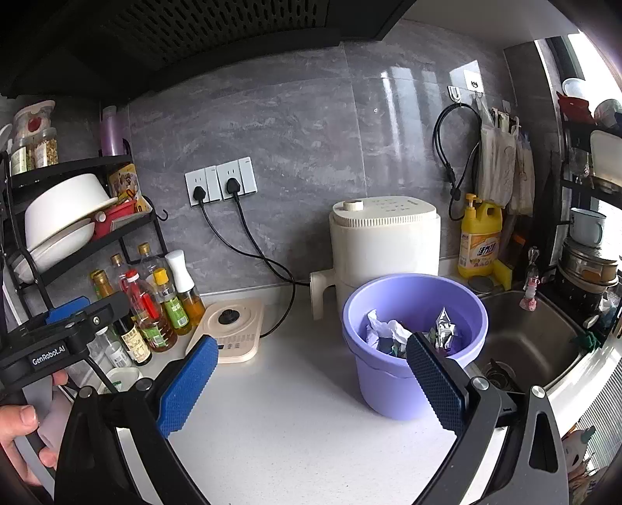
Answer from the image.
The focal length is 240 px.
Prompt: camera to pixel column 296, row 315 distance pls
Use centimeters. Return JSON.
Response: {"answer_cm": 58.5}

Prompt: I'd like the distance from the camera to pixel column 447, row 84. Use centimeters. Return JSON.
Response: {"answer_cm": 42.5}

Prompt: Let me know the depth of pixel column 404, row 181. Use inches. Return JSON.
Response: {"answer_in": 21.4}

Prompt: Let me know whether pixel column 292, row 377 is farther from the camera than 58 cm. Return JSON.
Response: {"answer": false}

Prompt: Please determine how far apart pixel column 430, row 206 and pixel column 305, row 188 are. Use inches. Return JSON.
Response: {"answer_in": 11.3}

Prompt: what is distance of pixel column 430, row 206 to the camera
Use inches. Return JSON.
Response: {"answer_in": 15.6}

